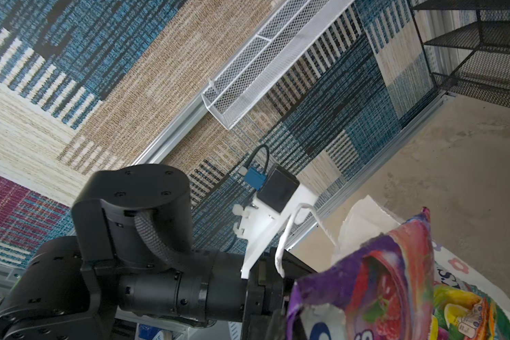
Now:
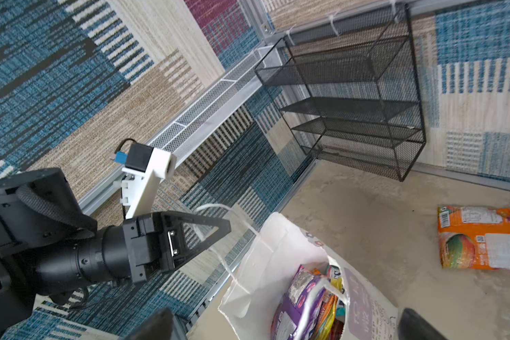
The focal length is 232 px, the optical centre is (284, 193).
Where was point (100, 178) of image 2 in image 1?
[176, 111]
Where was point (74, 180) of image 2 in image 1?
[151, 113]
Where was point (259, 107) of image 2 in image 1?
[373, 9]
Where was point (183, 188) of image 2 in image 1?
[264, 128]
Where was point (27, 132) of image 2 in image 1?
[99, 53]
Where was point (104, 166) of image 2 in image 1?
[180, 97]
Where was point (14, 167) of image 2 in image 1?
[94, 95]
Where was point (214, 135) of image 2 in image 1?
[306, 57]
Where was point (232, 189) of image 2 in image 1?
[321, 132]
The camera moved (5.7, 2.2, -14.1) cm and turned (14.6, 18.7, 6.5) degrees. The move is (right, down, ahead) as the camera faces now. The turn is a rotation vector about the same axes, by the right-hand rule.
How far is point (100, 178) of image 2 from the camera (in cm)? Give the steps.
In image 1: (176, 111)
Lens distortion: small, but non-square pixels can throw off triangulation
Depth ≈ 51.7 cm
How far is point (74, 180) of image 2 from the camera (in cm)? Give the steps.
In image 1: (151, 113)
Lens distortion: small
Corrected for the turn = (151, 113) rotated by (-14.6, -18.7, -6.5) degrees = (26, 185)
Parallax in x = 26 - 74 = -48 px
Pixels from centre = 26 - 284 = -258 px
Depth = (focal length · move right - pixels from centre · move ahead) / parallax = (232 · 5.7 - (-258) · (-14.1)) / (-48) = (1322.4 - 3637.8) / (-48) = -2315.4 / (-48) = 48.2 cm
